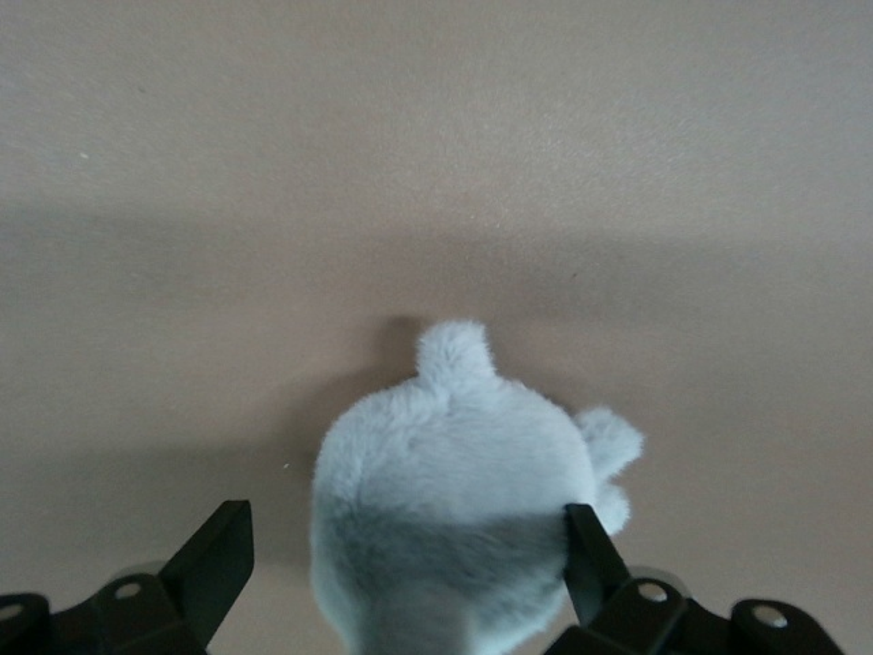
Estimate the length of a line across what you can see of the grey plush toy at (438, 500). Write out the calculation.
Real size ≈ 8.0 cm
Edge pixels: (334, 422), (564, 595)
Size in the image = sqrt((564 - 334)^2 + (595 - 422)^2) = 288 px
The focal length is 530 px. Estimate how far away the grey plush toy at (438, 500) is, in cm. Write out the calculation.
Distance = focal length * real size / size in the image = 530 * 8.0 / 288 = 14.7 cm
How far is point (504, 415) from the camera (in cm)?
15.4
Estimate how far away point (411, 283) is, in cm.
17.4
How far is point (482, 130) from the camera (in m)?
0.168
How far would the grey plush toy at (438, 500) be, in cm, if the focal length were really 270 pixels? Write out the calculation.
Distance = focal length * real size / size in the image = 270 * 8.0 / 288 = 7.5 cm
